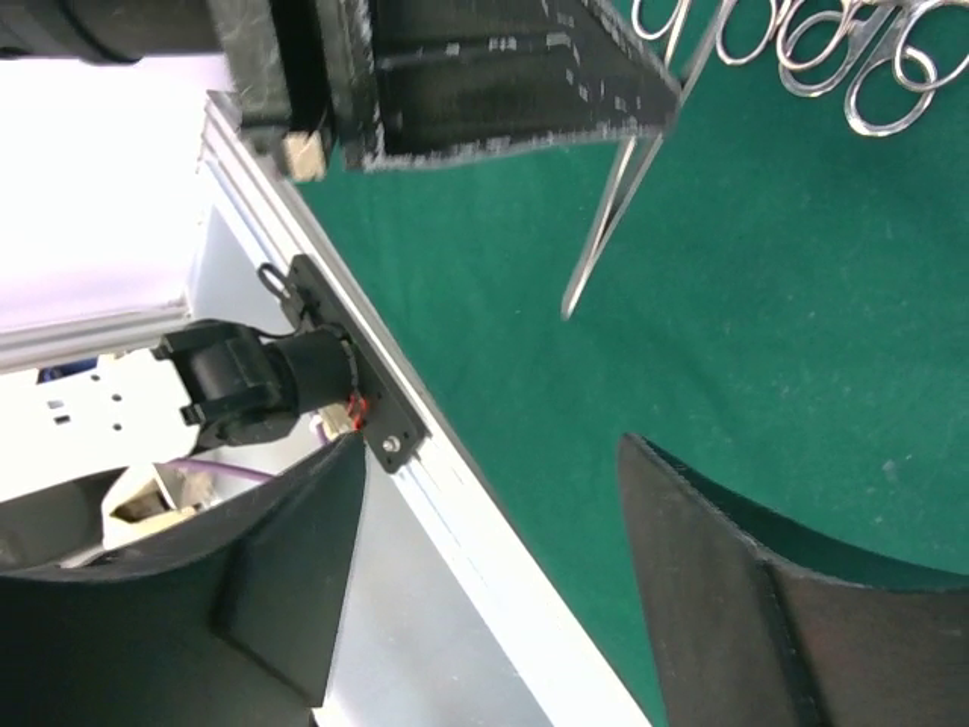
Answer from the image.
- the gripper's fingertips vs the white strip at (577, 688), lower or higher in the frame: higher
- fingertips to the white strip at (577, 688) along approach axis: 1.4 cm
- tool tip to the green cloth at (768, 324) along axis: 10.0 cm
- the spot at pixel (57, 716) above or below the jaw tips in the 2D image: below
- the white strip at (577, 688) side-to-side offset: 5.8 cm to the right
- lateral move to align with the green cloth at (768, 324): 12.0 cm to the right
